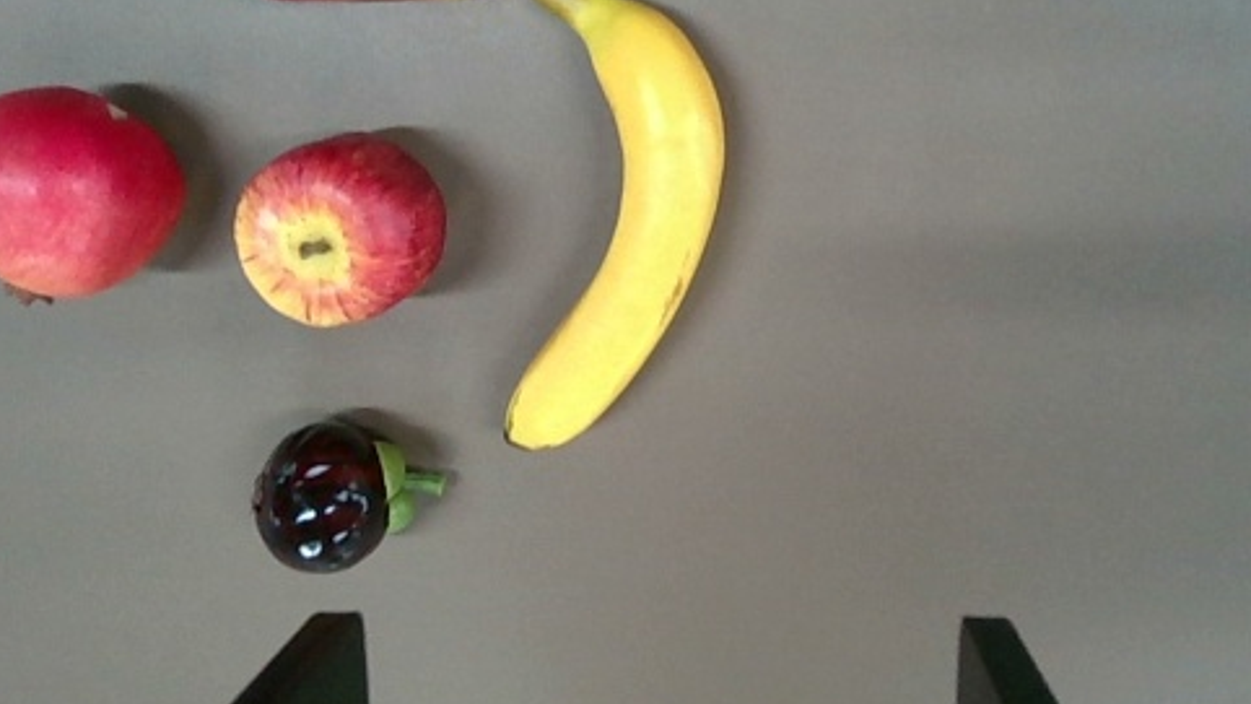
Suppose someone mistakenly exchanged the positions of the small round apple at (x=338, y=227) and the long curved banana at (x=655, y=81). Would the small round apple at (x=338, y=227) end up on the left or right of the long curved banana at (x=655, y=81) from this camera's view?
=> right
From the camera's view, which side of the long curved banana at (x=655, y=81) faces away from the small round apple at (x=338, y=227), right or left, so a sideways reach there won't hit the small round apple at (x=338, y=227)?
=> right
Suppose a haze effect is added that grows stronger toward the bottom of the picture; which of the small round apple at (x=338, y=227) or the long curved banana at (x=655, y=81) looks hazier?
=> the small round apple
